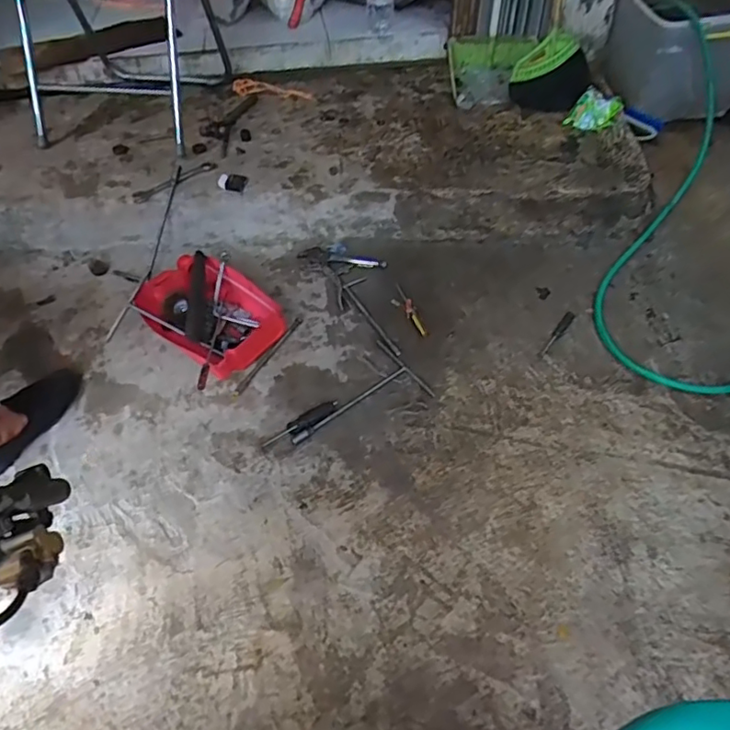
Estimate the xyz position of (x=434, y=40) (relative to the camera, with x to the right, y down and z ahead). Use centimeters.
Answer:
(21.1, -98.5, 178.8)

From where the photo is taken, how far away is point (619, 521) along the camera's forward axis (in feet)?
3.56

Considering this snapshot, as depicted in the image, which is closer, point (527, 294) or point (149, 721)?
point (149, 721)

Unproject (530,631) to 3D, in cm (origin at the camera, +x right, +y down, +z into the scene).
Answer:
(27.5, 44.3, 97.9)

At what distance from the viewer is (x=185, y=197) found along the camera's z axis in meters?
1.45

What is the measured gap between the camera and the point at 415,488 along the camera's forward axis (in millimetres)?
1126

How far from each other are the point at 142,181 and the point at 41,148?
1.083 feet

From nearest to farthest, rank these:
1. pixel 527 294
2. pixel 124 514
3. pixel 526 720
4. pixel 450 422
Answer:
pixel 526 720 → pixel 124 514 → pixel 450 422 → pixel 527 294

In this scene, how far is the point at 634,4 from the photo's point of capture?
1.64m

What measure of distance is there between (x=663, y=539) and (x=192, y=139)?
4.713 feet

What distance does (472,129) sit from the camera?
1.58m

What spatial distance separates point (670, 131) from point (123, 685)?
1884 millimetres

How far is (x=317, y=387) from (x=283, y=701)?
59.2cm

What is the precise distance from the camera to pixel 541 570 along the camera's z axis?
103.9 centimetres

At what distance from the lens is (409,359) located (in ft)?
4.26

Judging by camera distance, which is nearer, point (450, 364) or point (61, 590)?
point (61, 590)

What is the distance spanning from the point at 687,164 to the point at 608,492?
100.6cm

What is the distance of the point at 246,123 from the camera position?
1591 mm

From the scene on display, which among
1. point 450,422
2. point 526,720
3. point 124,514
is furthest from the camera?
point 450,422

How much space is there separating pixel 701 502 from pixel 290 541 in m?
0.77

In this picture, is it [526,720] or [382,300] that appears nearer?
[526,720]

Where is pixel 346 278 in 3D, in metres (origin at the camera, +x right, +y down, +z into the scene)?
(-0.047, -0.215, 1.454)

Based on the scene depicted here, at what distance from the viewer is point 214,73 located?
5.836 ft
